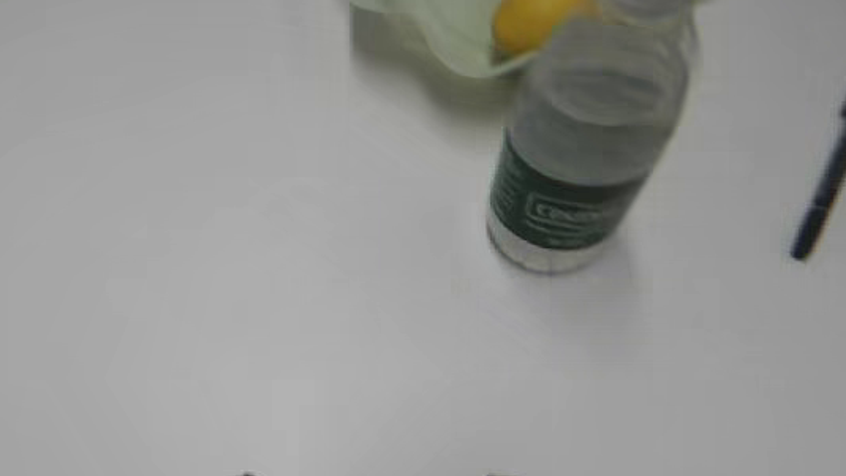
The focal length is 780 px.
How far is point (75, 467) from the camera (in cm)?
33.8
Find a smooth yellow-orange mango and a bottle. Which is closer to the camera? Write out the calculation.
Smooth yellow-orange mango: at (536, 2), depth: about 39.9 cm
Bottle: at (596, 109), depth: about 27.8 cm
Comparison: 27.8 < 39.9
Closer: bottle
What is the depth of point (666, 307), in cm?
37.1
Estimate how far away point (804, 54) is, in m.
0.436
